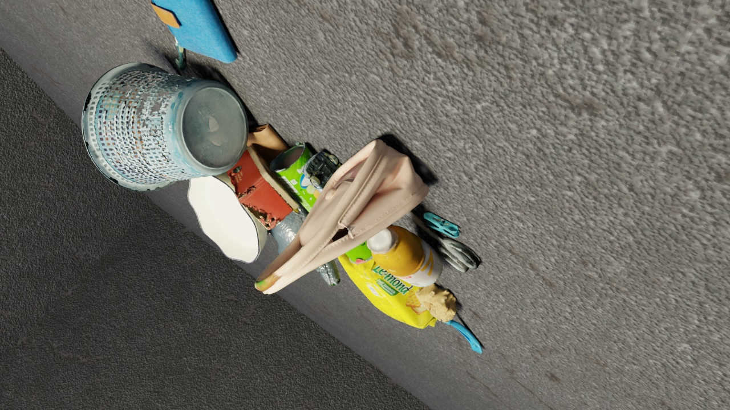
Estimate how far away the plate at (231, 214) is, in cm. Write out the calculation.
Edge pixels: (195, 178), (254, 261)
True size across the line of sight ≈ 20.1 cm
Size in pixels = √((254 - 195)² + (261 - 178)²) = 102 px
Focal length ≈ 520 px
Depth = focal length × true size / size in pixels = 520 × 20.1 / 102 = 102.5 cm
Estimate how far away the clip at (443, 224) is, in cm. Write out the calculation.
Edge pixels: (422, 215), (459, 234)
True size across the line of sight ≈ 5.7 cm
Size in pixels = √((459 - 422)² + (234 - 215)²) = 42 px
Depth = focal length × true size / size in pixels = 520 × 5.7 / 42 = 70.6 cm
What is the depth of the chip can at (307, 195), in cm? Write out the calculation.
Edge pixels: (279, 154), (369, 259)
True size across the line of sight ≈ 23.5 cm
Size in pixels = √((369 - 279)² + (259 - 154)²) = 138 px
Depth = focal length × true size / size in pixels = 520 × 23.5 / 138 = 88.6 cm
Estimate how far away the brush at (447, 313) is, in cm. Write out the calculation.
Edge pixels: (415, 297), (480, 343)
True size across the line of sight ≈ 15.7 cm
Size in pixels = √((480 - 415)² + (343 - 297)²) = 80 px
Depth = focal length × true size / size in pixels = 520 × 15.7 / 80 = 102.0 cm
